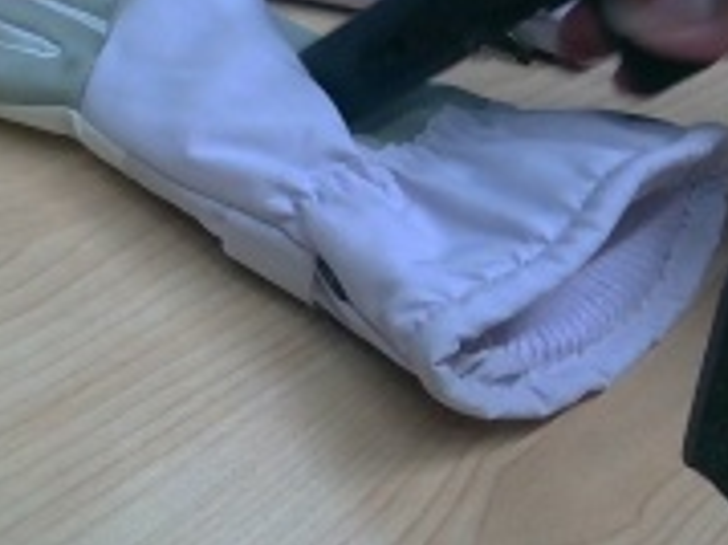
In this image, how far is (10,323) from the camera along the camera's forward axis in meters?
0.190

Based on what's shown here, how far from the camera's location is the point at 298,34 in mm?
285

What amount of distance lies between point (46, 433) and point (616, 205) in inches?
4.80

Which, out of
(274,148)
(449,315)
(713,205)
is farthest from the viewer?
(713,205)

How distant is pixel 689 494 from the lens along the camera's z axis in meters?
0.181

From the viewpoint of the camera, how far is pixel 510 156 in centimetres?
20.6

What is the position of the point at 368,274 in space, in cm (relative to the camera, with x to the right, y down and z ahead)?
(0.0, 0.0, 17.3)

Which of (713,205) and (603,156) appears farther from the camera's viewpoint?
(713,205)

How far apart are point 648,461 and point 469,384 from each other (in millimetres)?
41

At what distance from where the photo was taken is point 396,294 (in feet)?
0.557

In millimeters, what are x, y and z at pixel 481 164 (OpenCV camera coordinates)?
(25, -24, 206)

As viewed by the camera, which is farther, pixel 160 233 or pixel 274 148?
pixel 160 233

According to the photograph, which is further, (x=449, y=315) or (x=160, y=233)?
(x=160, y=233)

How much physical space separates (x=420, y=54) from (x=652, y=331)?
82 millimetres

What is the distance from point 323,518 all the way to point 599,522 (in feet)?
0.164

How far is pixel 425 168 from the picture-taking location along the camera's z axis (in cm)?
20.3

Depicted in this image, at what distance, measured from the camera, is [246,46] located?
0.222 m

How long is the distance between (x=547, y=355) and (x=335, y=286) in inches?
1.73

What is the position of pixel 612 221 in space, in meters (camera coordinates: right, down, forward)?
(0.047, -0.010, 0.188)

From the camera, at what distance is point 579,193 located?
194 mm

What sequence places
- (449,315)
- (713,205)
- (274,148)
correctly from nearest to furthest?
(449,315), (274,148), (713,205)

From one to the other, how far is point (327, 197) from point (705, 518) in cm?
9.2

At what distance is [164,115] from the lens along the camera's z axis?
21.3 cm
